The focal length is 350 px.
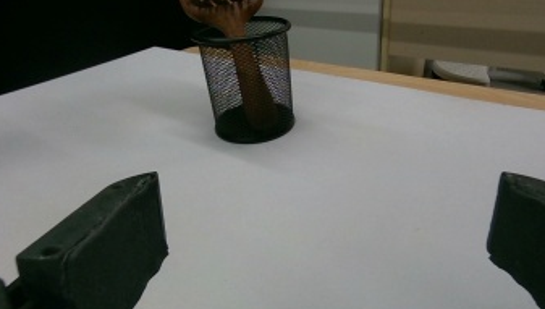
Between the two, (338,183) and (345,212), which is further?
(338,183)

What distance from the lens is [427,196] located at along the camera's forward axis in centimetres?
24.5

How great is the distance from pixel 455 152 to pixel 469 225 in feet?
0.298

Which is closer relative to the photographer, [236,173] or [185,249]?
[185,249]

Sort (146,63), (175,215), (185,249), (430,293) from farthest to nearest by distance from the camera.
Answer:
(146,63), (175,215), (185,249), (430,293)

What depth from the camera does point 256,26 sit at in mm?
352

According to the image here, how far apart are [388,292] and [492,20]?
134.5 centimetres

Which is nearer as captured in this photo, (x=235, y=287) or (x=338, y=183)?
(x=235, y=287)

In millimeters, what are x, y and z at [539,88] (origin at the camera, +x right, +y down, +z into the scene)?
(1378, -343, 1728)

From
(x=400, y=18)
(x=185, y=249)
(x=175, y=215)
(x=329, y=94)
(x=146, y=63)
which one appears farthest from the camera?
(x=400, y=18)

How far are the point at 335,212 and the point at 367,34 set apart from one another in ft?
4.591

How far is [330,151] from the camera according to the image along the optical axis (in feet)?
1.024

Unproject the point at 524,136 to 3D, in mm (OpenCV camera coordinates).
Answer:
(224, -16, 297)

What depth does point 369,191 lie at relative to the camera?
258 mm

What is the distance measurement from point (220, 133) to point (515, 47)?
1.278 m

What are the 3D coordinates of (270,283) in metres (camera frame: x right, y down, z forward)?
(-0.001, 0.074, 0.198)

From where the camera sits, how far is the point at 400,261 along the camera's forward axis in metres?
0.200

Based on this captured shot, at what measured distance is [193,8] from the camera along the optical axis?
33.0 centimetres

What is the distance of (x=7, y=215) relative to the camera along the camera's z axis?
11.07 inches

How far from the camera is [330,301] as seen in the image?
183 millimetres

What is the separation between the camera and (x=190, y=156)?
33.1 centimetres

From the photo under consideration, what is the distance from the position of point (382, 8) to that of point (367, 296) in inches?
56.98

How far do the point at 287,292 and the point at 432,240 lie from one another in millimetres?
96
